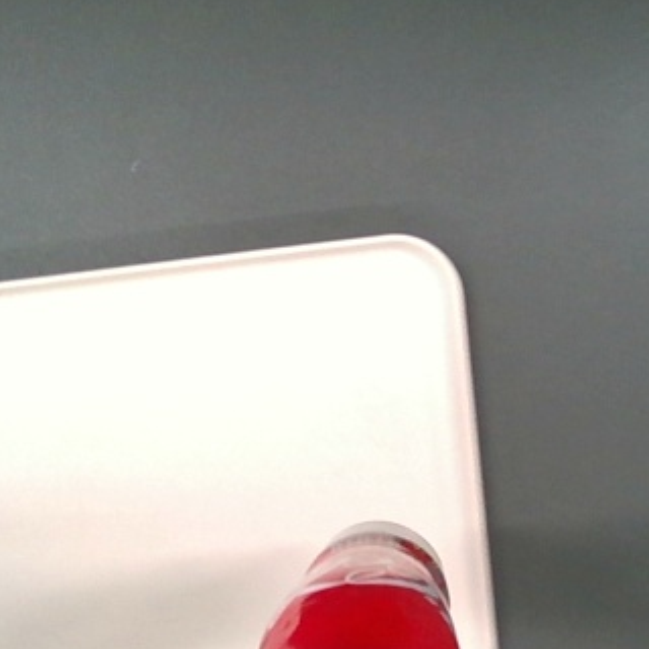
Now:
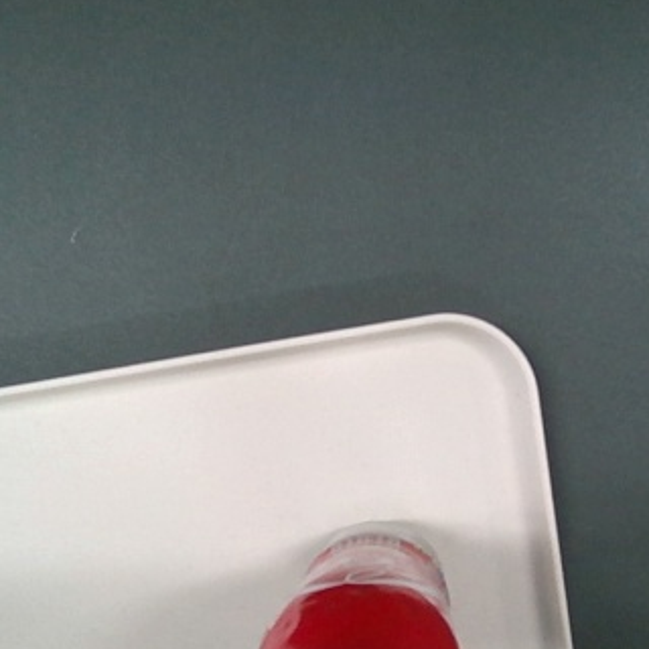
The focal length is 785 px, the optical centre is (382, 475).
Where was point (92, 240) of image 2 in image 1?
[143, 175]
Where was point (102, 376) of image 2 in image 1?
[146, 270]
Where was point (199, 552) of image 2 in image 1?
[206, 399]
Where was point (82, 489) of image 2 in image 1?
[127, 350]
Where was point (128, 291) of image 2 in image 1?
[167, 212]
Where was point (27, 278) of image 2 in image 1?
[97, 200]
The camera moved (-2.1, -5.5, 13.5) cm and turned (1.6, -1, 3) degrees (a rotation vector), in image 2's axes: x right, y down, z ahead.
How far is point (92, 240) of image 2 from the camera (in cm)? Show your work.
In image 1: (143, 175)
Lens distortion: small
Without the rotation = (143, 175) rotated by (-1.6, 1, -3) degrees = (146, 214)
Shift in x = 146 − 92 = 54 px
Pixels from centre = 146 − 382 = -236 px
Depth = (focal length × move right − pixels from centre × move ahead) / shift = (785 × (-2.1) − (-236) × 13.5) / 54 = (-1648.5 − (-3186)) / 54 = 1537.5 / 54 = 28.5 cm
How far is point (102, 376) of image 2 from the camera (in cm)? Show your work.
In image 1: (146, 270)
Lens distortion: small
Without the rotation = (146, 270) rotated by (-1.6, 1, -3) degrees = (153, 306)
Shift in y = 306 − 376 = -70 px
Pixels from centre = 306 − 475 = -169 px
Depth = (focal length × move down − pixels from centre × move ahead) / shift = (785 × (-5.5) − (-169) × 13.5) / (-70) = (-4317.5 − (-2281.5)) / (-70) = -2036 / (-70) = 29.1 cm
